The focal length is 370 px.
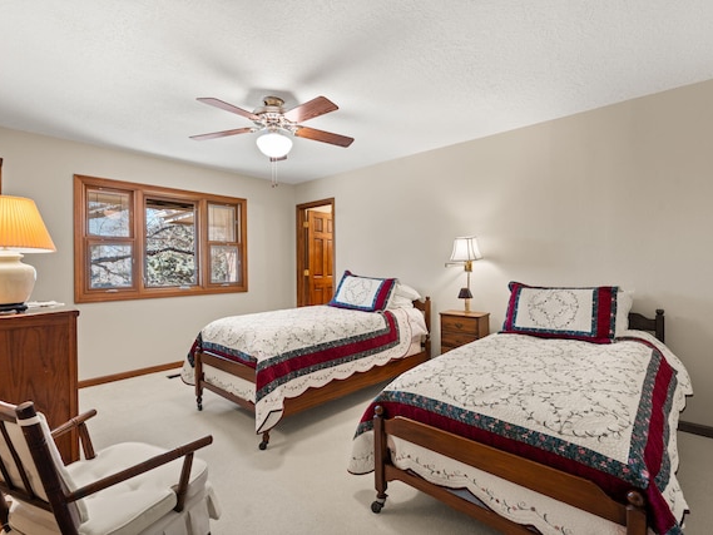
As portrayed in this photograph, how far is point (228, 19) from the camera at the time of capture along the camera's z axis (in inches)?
75.2

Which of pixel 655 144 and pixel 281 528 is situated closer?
pixel 281 528

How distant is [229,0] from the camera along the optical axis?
178cm

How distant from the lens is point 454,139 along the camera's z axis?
12.6 feet

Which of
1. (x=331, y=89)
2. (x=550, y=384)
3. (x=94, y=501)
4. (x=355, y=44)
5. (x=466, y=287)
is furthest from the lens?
(x=466, y=287)

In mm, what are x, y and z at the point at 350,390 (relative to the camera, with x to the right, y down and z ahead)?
(-54, 1059, 3167)

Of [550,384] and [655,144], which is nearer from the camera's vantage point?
[550,384]

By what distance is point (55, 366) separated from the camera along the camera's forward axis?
6.89 ft

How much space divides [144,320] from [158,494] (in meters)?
3.41

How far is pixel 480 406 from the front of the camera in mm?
1615

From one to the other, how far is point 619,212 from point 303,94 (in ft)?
8.77

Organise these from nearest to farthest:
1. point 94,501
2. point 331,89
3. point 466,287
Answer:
1. point 94,501
2. point 331,89
3. point 466,287

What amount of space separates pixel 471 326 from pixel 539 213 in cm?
121

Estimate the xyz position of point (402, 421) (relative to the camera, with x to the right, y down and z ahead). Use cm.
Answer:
(23, 75, 179)

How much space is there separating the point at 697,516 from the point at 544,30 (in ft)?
8.61

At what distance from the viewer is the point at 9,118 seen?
3144 millimetres

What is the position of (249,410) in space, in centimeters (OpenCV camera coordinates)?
(-84, 113, 290)

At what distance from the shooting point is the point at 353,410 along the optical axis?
3197mm

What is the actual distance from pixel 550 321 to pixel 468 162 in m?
1.91

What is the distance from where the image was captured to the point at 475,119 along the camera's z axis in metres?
3.30

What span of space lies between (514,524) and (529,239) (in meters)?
2.58

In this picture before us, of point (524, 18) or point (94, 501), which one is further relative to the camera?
point (524, 18)

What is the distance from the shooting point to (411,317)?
385cm
